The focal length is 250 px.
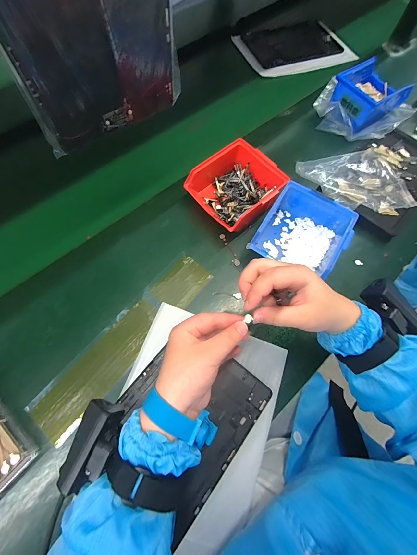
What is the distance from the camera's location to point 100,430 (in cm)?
23.0

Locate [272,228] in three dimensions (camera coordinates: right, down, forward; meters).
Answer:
(0.112, -0.089, 0.451)

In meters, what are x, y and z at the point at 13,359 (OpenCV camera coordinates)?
(-0.268, 0.112, 0.343)

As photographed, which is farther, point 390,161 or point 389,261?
point 390,161

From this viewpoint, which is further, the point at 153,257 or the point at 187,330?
the point at 153,257

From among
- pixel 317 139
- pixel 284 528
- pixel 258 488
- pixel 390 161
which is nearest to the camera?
pixel 284 528

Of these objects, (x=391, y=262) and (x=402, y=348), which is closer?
(x=402, y=348)

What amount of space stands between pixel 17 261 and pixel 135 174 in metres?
0.258

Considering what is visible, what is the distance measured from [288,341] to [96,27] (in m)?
0.418

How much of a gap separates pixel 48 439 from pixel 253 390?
0.888 feet

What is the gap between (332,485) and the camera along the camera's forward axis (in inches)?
10.36

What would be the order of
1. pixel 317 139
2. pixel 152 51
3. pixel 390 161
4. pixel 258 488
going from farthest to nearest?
pixel 317 139 → pixel 390 161 → pixel 258 488 → pixel 152 51

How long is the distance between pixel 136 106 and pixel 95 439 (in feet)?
1.185

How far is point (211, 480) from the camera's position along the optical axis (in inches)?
12.34

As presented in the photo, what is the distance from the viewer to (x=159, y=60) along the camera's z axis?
0.272m

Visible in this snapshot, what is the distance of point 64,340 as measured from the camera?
36.6 centimetres

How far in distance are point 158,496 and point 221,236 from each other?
361 millimetres

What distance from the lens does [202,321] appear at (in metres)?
0.266

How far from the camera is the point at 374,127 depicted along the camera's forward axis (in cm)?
52.1

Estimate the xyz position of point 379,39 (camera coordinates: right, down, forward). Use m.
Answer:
(0.452, -0.633, 0.666)

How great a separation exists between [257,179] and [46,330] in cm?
42.4

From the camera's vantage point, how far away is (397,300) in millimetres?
294

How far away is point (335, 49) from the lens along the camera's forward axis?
0.658 m
